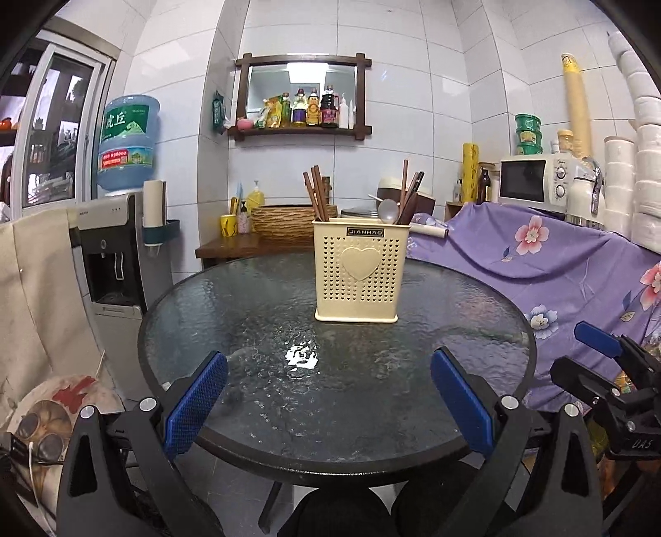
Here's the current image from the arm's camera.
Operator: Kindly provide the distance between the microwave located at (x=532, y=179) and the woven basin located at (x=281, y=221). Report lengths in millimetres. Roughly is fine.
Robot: About 1099 mm, straight-line.
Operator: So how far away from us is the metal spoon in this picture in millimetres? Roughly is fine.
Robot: About 398 mm.
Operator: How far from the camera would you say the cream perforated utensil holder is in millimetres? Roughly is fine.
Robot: Depth: 370 mm.
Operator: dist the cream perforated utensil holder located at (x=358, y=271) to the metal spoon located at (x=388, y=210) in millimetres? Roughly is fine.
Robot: Somewhere around 118 mm.
